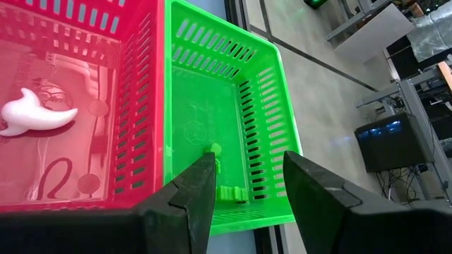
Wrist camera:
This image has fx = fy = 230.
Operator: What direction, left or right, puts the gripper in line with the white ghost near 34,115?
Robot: Left.
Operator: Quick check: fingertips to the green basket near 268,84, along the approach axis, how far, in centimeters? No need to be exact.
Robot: 12 cm.
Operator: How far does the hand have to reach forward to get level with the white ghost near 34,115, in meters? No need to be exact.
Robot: 0.02 m.
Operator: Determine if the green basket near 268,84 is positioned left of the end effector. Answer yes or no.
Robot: No.
